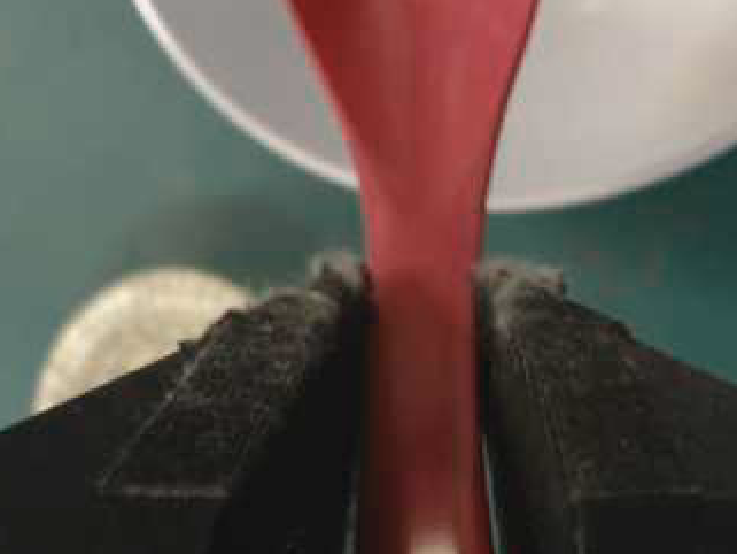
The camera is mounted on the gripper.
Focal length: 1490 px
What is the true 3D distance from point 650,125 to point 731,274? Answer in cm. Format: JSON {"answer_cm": 4.8}
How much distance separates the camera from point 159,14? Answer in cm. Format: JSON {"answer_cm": 27.4}
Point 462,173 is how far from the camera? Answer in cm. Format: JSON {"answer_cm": 16.8}
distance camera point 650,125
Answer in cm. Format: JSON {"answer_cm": 27.1}
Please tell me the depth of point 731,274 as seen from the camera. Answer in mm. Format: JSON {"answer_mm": 303}
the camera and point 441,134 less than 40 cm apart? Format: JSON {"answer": true}
